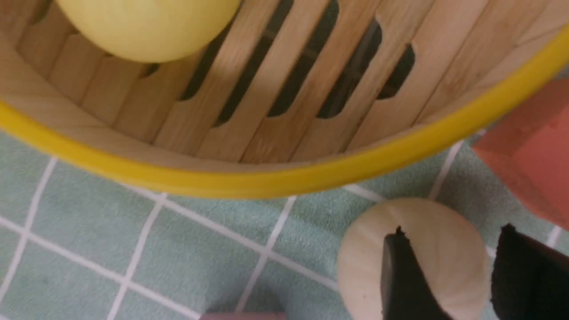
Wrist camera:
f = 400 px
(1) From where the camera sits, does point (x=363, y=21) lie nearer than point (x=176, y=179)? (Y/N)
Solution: N
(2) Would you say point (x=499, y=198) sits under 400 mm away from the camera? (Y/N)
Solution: Y
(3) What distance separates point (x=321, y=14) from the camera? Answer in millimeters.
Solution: About 139 mm
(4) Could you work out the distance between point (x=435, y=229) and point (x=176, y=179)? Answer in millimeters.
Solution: About 83 mm
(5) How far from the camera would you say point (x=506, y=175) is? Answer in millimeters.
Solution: About 142 mm
